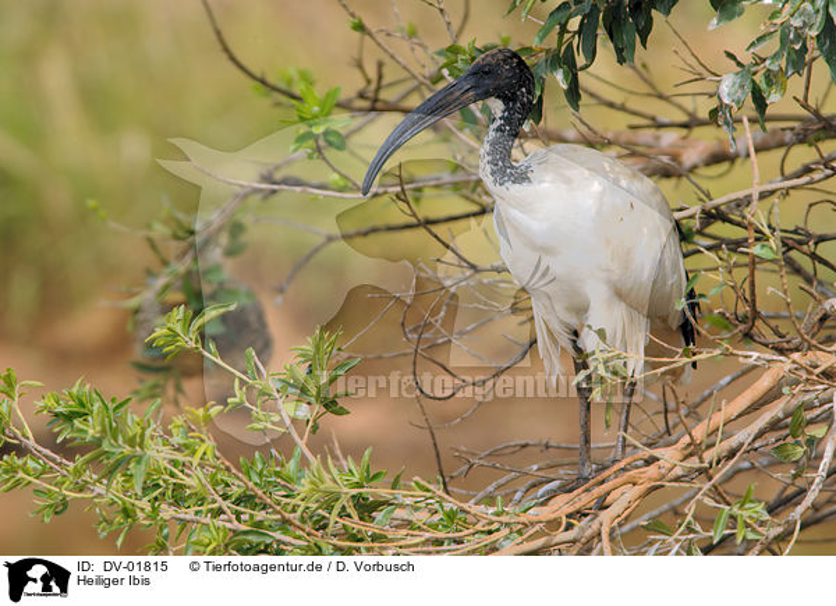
The distance from the camera to the sacred ibis is 150 cm.
Point 488,335 has a depth from the camera of 172 cm.
Relative to the camera, point 716,50 is deeper than point 411,269 by 65 cm.
The distance from the camera to point 59,401 is 131 cm.
Measured in 3D, the distance from the sacred ibis seen at 567,233 to point 411,269 is 19 cm.
In the real scene, point 488,335 and point 716,50 are separated by 77 cm, point to point.
